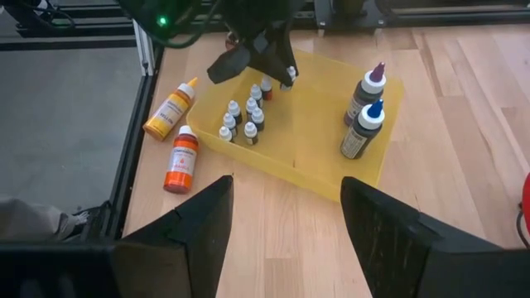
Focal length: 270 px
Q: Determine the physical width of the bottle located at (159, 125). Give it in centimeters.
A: The bottle located at (159, 125): about 3.1 centimeters.
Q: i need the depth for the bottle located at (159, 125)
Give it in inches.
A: I'd say 15.6 inches.
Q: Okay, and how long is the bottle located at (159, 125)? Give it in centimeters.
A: Best guess, 11.7 centimeters.
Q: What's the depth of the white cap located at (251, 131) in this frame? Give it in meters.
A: Approximately 0.376 meters.
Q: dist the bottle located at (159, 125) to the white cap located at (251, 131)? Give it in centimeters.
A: They're about 13.9 centimeters apart.
